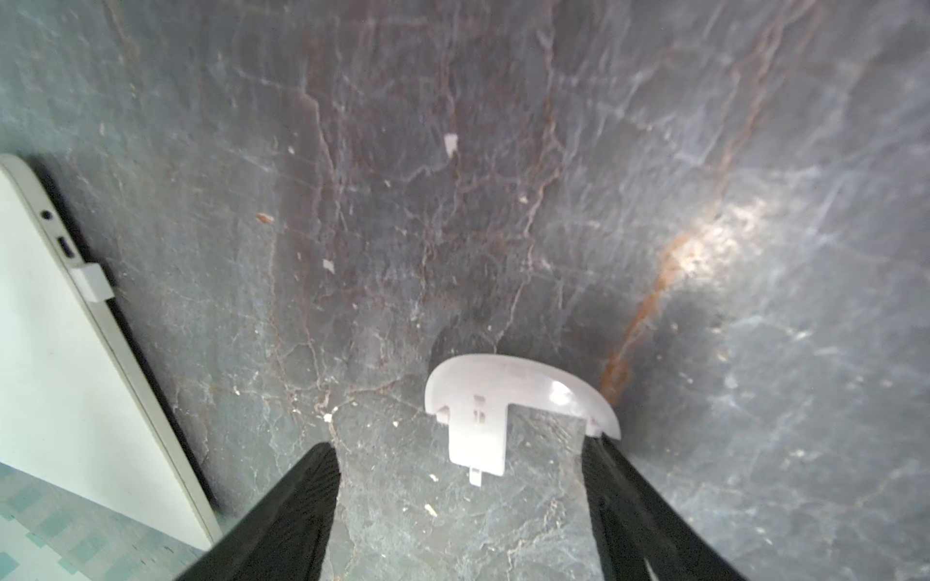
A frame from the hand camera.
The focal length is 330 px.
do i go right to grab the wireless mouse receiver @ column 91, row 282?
no
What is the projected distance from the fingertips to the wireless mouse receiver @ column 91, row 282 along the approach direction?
57 millimetres
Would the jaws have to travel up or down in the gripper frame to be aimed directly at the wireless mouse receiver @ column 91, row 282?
up
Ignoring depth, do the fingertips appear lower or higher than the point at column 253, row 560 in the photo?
higher
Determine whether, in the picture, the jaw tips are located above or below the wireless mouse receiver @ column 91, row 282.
below
